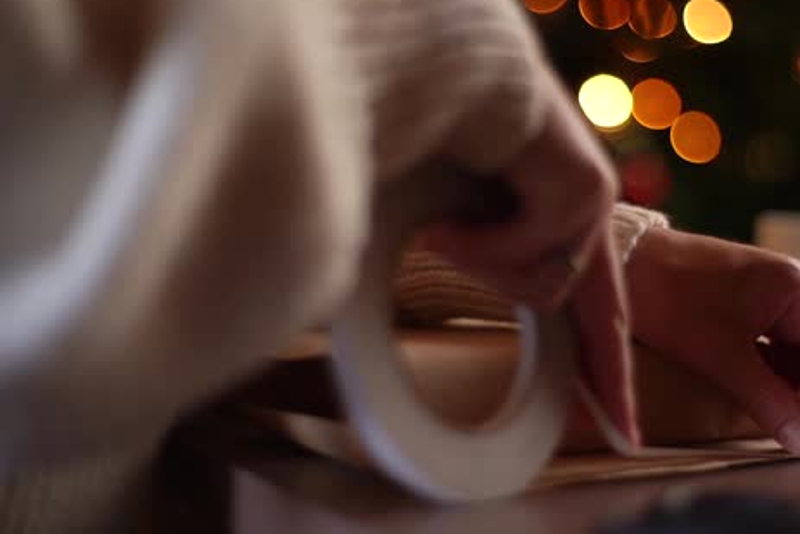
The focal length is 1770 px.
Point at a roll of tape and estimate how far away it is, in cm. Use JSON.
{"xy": [396, 394], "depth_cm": 59.6}
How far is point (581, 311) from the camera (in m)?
0.66
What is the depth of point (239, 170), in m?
0.51
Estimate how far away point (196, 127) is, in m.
0.50
